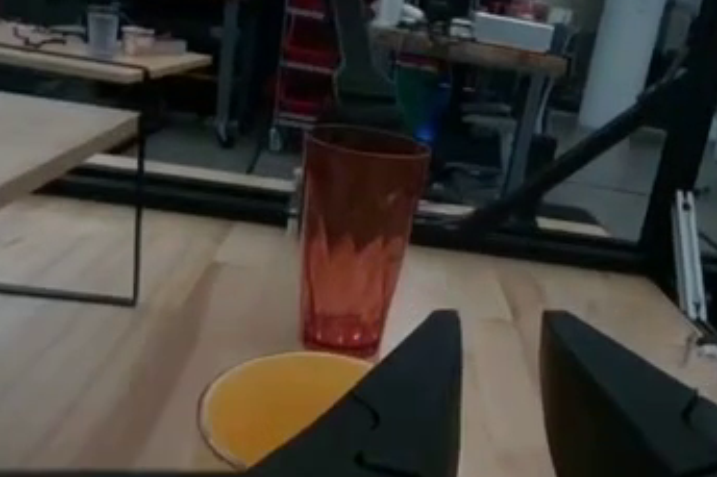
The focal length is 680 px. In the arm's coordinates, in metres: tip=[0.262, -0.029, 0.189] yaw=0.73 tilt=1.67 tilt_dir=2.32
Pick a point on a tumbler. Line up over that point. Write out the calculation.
Tumbler: pixel (359, 246)
Going straight down, the gripper lands: below the image
Error right in the image: about -0.058 m
Error up in the image: about 0.360 m
Image right, in the arm's axes = (cos(yaw), sin(yaw)) = (cos(0.73), sin(0.73)) = (0.745, 0.667)
Image up, in the arm's axes = (-sin(yaw), cos(yaw)) = (-0.667, 0.745)
Move = error right * image right + error up * image up = -0.058 * (0.745, 0.667) + 0.360 * (-0.667, 0.745) = (-0.283, 0.230) m
New position = tip + move = (0.262, -0.029) + (-0.283, 0.230) = (-0.021, 0.201) m
Length of the move = sqrt((-0.283)^2 + 0.230^2) = 0.365 m
Lined up before moving (within 0.02 m)? 0.365 >= 0.02, so no
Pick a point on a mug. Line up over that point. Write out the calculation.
Mug: pixel (292, 411)
Going straight down, the gripper lands: below the image
Error right in the image: about -0.057 m
Error up in the image: about 0.158 m
Image right, in the arm's axes = (cos(yaw), sin(yaw)) = (cos(0.73), sin(0.73)) = (0.745, 0.667)
Image up, in the arm's axes = (-sin(yaw), cos(yaw)) = (-0.667, 0.745)
Move = error right * image right + error up * image up = -0.057 * (0.745, 0.667) + 0.158 * (-0.667, 0.745) = (-0.148, 0.080) m
New position = tip + move = (0.262, -0.029) + (-0.148, 0.080) = (0.114, 0.051) m
Length of the move = sqrt((-0.148)^2 + 0.080^2) = 0.168 m
Lined up before moving (within 0.02 m)? 0.168 >= 0.02, so no
